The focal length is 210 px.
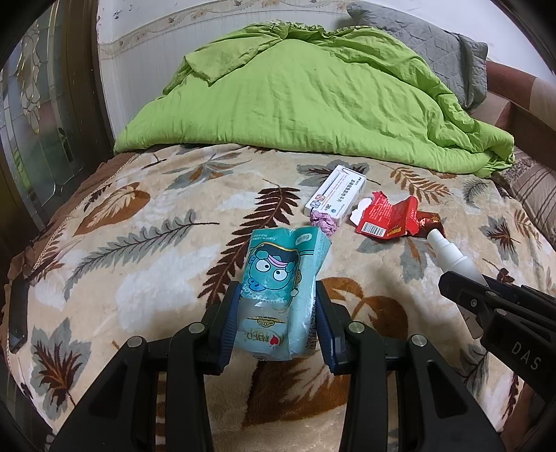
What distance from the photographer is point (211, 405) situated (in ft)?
0.362

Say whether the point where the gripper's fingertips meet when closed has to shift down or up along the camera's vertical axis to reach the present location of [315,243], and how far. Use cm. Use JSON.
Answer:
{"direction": "up", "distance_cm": 2.8}

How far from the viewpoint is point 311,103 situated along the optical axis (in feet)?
1.486

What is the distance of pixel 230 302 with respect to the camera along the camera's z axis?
98mm

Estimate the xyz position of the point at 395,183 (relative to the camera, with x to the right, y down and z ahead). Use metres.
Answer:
(0.228, -0.092, 0.359)

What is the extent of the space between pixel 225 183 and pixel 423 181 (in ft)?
1.293

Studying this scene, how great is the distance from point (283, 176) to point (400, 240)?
223 millimetres

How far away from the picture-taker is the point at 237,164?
0.399m

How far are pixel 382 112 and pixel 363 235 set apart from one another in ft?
1.391

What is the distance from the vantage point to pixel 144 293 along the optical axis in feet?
0.598

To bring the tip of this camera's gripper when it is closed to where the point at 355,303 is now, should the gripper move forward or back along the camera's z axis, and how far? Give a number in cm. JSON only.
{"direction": "forward", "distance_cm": 5.2}

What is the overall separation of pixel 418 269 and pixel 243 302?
20.9cm

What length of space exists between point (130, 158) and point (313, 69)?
0.563 metres

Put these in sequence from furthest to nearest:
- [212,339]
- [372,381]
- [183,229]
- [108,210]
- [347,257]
1. [108,210]
2. [183,229]
3. [347,257]
4. [212,339]
5. [372,381]

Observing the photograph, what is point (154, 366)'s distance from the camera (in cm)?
6.1

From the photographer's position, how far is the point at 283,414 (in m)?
0.108

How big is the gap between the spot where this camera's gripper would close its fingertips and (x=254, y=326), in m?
0.033

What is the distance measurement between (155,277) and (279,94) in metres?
0.473

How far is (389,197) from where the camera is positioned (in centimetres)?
31.7

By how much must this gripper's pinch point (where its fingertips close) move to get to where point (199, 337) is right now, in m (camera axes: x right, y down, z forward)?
(-0.030, 0.006, -0.058)

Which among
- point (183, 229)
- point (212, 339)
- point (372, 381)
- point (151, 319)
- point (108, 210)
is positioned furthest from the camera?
point (108, 210)

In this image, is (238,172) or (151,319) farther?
(238,172)

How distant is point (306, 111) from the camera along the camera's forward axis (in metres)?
0.443

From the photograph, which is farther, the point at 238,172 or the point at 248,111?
the point at 248,111

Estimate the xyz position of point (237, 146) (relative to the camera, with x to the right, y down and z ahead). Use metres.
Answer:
(-0.092, -0.194, 0.458)

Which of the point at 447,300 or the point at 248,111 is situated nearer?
the point at 447,300

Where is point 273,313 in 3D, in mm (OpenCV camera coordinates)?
(-2, 42, 104)
